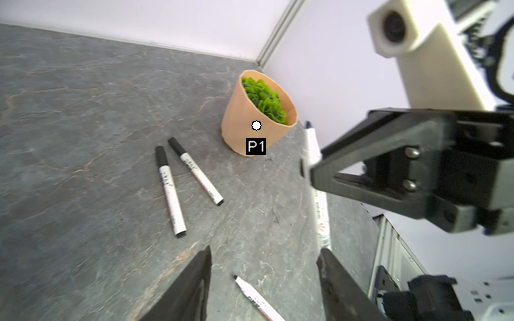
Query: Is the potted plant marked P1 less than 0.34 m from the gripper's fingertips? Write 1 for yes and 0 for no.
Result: 1
